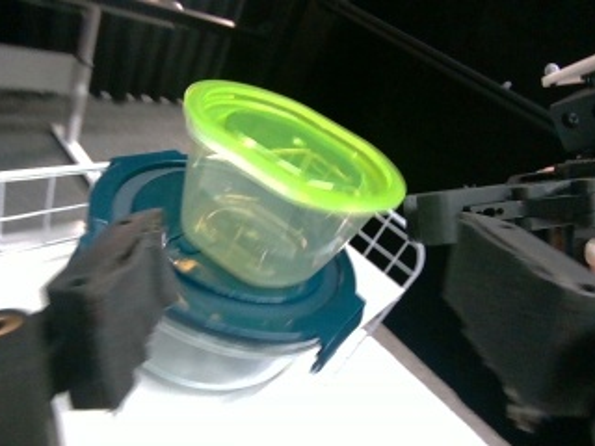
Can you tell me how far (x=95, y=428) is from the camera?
0.17 m

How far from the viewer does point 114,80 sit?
6.797ft

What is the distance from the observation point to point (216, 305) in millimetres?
169

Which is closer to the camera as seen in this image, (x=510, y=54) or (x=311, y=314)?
(x=311, y=314)

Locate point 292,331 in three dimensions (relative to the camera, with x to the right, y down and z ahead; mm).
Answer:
(-2, 48, 178)

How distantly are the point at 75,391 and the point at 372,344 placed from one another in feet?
1.90

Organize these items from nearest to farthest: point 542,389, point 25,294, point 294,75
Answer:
1. point 542,389
2. point 25,294
3. point 294,75

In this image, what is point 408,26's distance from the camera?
4.000 feet

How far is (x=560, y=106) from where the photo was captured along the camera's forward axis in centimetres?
21.9

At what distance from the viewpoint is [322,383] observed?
51.0cm

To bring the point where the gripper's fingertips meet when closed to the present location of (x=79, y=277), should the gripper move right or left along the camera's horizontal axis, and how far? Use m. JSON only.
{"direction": "left", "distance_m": 0.042}

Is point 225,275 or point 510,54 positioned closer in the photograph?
point 225,275

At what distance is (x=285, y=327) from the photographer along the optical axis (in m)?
0.18

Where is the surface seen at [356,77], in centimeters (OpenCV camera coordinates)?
(18.9, -47.8, 133.4)

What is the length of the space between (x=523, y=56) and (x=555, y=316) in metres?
1.20

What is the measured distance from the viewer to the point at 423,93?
1.21 m

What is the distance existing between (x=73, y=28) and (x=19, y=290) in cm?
191.7

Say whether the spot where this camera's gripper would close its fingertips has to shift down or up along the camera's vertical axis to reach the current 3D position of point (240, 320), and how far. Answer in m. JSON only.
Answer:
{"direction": "down", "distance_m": 0.034}

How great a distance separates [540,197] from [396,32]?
3.936 ft

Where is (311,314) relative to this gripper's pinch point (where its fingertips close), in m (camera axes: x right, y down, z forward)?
(0.004, 0.036, 0.078)

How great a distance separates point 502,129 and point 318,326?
108.9 cm

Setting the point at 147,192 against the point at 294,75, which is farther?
the point at 294,75

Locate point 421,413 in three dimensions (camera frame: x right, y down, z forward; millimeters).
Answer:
(163, 253, 544)

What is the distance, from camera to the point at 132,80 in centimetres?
213.1

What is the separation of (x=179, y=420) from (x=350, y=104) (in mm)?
1286

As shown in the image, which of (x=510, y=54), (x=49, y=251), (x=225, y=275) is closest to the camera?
(x=225, y=275)

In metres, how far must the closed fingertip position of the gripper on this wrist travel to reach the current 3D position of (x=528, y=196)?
0.13
